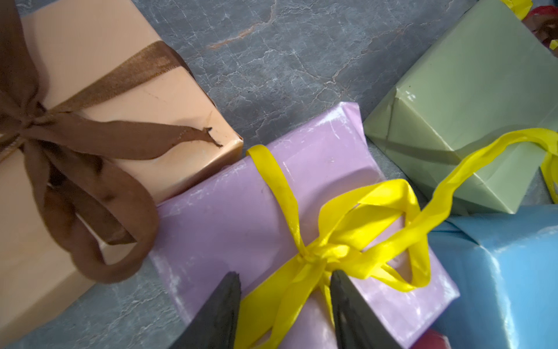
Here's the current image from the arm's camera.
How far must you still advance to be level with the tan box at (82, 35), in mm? 73 millimetres
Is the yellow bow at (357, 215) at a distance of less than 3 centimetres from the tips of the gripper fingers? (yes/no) no
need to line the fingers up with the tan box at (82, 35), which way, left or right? left
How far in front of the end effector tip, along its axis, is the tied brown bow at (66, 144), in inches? 1.2 inches
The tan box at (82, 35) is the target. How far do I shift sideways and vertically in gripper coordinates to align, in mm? 116 millimetres to the left, 103 millimetres up
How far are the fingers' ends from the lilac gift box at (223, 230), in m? 0.037 metres
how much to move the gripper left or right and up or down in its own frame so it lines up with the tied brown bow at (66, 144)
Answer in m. 0.106 metres to the left, 0.056 metres up
